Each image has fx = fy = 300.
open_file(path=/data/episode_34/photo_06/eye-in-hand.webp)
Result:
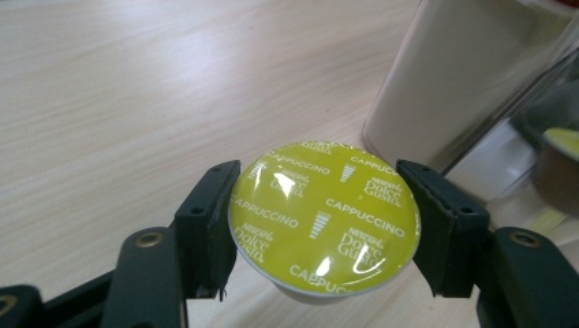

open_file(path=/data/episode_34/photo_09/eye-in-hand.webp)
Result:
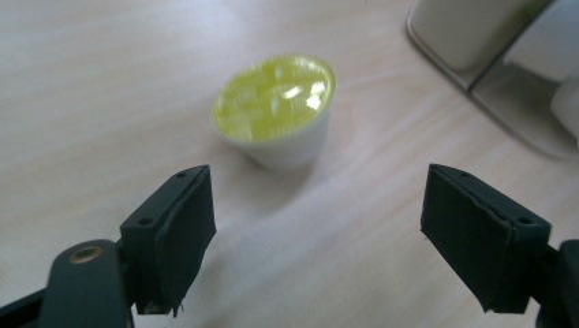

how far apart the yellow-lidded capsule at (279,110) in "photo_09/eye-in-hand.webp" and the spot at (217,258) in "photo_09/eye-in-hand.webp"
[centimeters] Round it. 7 centimetres
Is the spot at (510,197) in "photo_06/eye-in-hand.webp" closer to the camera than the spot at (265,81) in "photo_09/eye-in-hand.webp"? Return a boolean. false
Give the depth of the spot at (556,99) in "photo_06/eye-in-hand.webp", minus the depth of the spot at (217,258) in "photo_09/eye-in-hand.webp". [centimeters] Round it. 3 centimetres
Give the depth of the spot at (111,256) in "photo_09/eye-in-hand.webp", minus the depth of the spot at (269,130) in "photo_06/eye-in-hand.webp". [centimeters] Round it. -18 centimetres
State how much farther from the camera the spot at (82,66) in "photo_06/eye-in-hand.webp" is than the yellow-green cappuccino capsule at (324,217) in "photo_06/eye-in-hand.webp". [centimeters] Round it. 18 centimetres
